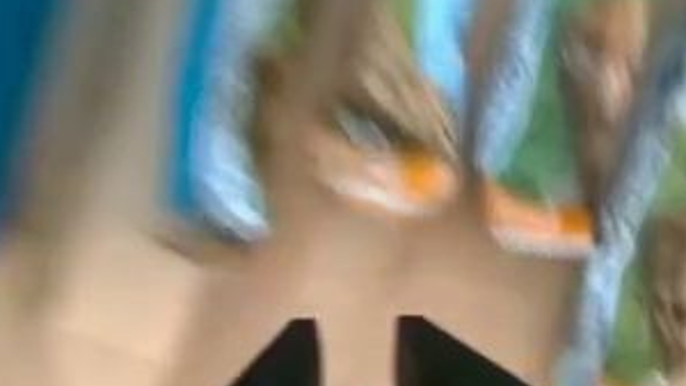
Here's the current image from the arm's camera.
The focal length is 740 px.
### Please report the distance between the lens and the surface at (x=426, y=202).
18.9 cm

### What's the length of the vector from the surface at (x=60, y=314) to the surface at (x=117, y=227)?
3.1 cm

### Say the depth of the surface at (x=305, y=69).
17.8 cm

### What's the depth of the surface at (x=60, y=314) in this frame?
20.5 cm

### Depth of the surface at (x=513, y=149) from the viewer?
19.5 cm

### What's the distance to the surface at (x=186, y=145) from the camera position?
17.7 cm

